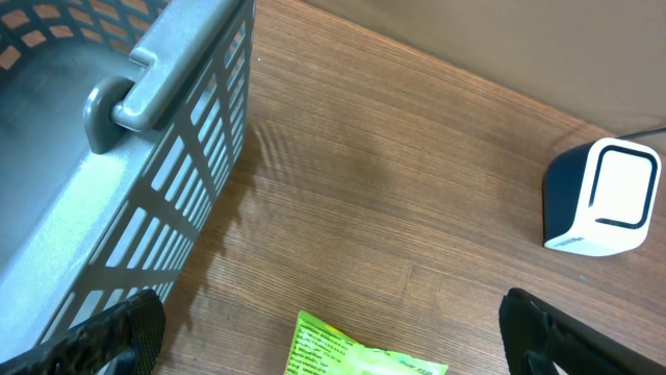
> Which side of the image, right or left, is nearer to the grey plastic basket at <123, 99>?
Left
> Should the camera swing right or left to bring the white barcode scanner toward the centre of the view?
Right
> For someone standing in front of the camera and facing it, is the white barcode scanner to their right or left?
Left
